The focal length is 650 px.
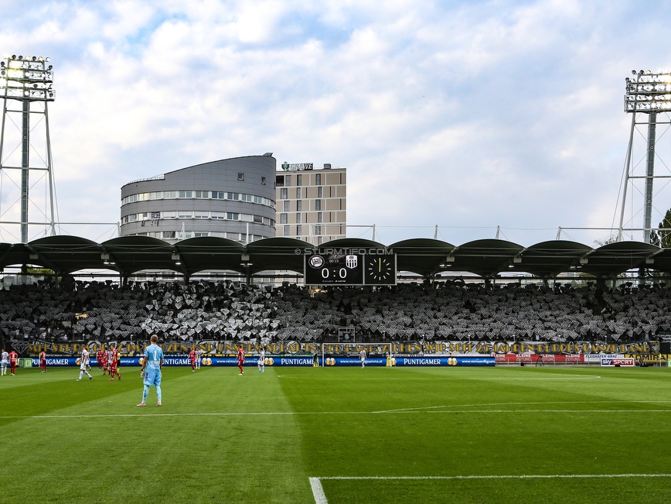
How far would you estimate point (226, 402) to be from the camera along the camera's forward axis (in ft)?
62.6

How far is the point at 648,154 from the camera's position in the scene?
220 ft

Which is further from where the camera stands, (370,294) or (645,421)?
(370,294)

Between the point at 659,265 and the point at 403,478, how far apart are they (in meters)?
65.7

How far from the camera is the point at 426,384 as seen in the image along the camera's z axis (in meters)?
27.2

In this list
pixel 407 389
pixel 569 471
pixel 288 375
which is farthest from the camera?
pixel 288 375

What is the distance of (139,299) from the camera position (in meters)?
63.8

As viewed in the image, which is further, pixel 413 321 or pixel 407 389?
pixel 413 321

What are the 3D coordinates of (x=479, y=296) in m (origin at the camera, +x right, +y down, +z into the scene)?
(14.86, 4.63, 66.29)

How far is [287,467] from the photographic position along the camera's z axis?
9.57m

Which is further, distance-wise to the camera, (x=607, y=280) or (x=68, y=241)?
(x=607, y=280)

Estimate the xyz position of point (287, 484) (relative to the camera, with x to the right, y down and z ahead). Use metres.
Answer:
(-0.63, 3.07, 8.54)

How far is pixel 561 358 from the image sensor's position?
56032mm

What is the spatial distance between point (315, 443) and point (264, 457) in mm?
1644

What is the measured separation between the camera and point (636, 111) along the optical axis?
215 ft

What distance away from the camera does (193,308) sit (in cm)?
6299

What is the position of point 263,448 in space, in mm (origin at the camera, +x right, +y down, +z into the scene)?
(-1222, 3360, 11057)

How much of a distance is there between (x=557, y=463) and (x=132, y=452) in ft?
22.3

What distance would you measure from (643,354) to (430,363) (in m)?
19.1

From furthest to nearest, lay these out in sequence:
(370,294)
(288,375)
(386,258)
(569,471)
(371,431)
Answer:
(370,294) > (386,258) > (288,375) > (371,431) > (569,471)

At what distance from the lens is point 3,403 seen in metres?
19.3

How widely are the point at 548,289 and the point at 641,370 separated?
23905 mm

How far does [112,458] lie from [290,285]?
2299 inches
